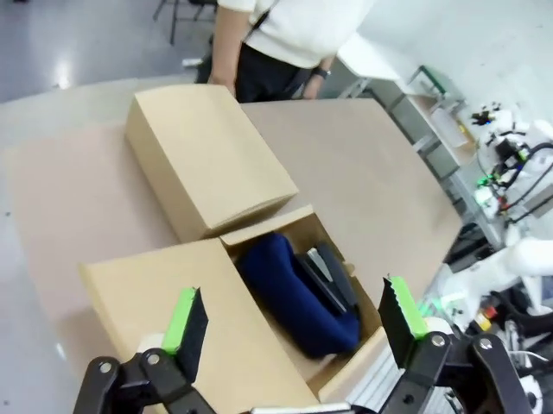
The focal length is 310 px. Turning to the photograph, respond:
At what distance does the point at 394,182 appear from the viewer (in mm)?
872

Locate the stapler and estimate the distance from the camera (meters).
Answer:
[328,274], 0.476 meters

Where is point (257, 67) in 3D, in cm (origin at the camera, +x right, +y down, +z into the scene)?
(-5.2, -37.3, 74.7)

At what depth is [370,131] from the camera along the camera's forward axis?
3.125 feet

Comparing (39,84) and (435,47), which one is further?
(435,47)

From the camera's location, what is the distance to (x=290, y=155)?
0.676 meters

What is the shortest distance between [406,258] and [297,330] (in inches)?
16.42

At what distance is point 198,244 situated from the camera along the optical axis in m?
0.340

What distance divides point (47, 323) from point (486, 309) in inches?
50.57

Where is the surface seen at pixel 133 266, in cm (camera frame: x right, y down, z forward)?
(-12.5, 4.8, 25.1)

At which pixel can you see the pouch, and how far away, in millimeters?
(298, 289), 416 millimeters

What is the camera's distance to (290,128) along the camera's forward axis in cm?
73.0

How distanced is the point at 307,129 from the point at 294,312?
19.39 inches

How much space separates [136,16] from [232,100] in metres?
2.138

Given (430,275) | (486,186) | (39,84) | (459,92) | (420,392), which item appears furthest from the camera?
(459,92)

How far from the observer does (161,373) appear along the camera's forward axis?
0.080m

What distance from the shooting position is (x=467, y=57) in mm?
2428

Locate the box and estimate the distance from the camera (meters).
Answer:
(260, 228), 0.424 meters

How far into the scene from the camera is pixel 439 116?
6.101ft

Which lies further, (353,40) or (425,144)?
(425,144)
